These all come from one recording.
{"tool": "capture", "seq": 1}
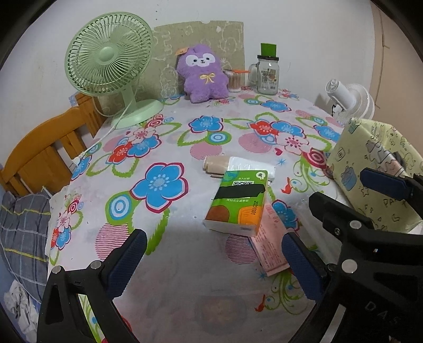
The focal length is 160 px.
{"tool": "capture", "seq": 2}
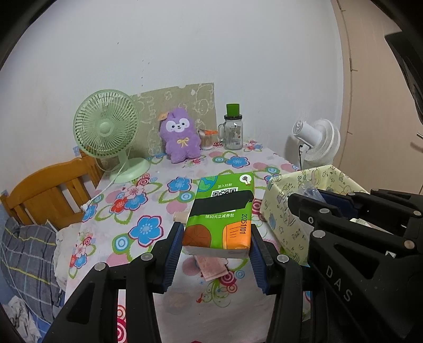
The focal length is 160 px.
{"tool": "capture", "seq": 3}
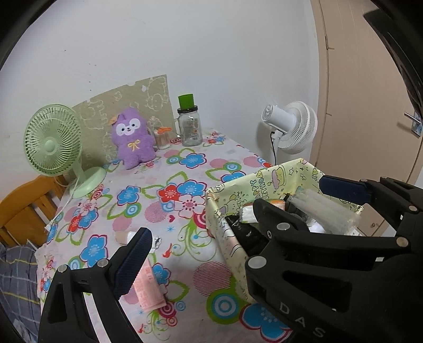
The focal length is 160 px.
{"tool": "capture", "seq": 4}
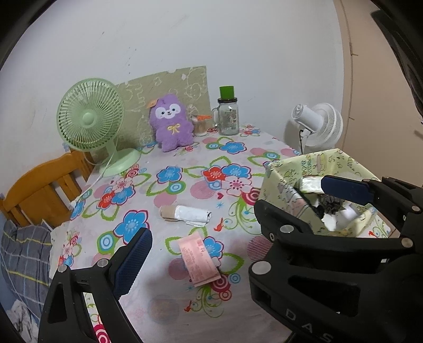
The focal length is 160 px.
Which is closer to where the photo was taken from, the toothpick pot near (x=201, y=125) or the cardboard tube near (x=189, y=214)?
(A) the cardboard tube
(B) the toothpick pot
A
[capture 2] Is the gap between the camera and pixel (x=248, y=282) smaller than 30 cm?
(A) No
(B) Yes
B
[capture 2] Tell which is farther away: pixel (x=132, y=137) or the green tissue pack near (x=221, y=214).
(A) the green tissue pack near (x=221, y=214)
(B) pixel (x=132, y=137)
B
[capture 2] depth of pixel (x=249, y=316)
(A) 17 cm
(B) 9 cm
A
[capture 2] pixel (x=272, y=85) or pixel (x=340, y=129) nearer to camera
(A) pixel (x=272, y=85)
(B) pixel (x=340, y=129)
A
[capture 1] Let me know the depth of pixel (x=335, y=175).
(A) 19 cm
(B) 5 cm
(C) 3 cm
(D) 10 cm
A
